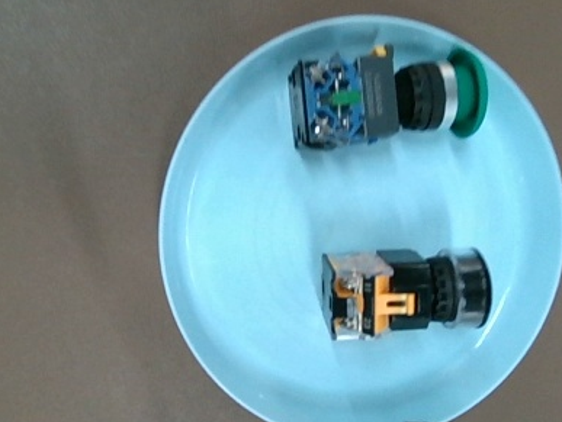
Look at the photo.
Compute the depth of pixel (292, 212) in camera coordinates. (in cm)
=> 25.3
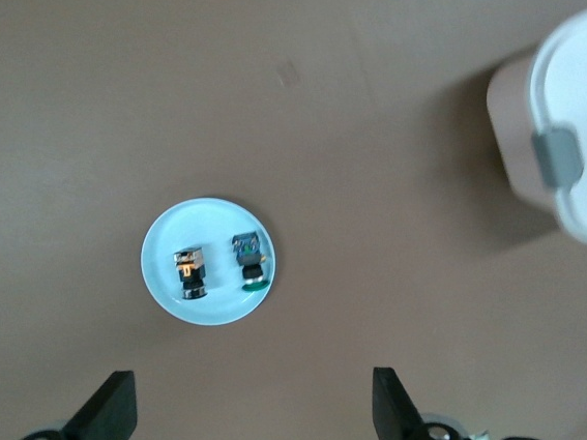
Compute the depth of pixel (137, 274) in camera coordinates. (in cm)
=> 56.8
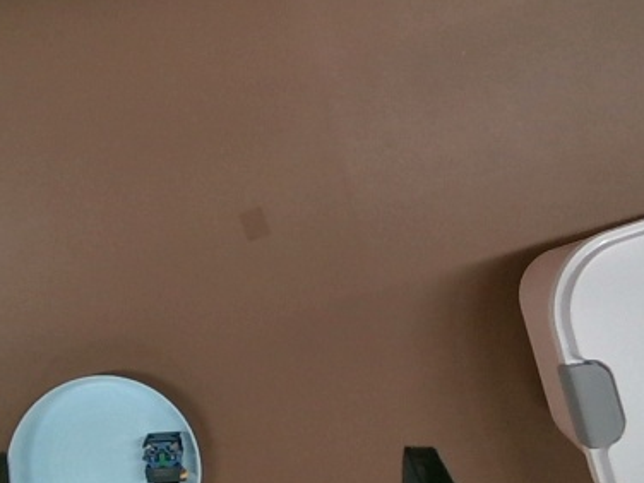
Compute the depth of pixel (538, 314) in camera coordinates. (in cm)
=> 57.9
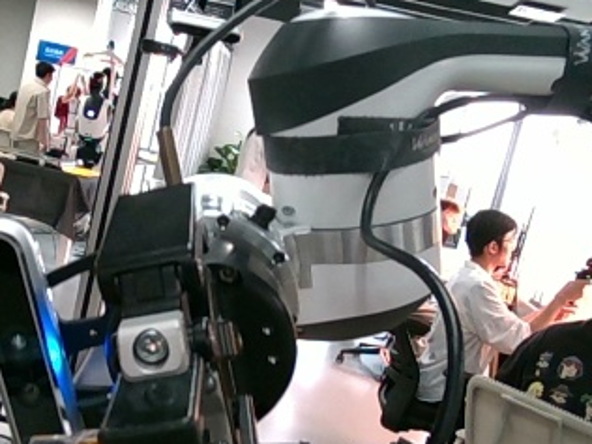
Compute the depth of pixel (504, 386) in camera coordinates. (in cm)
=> 213.1
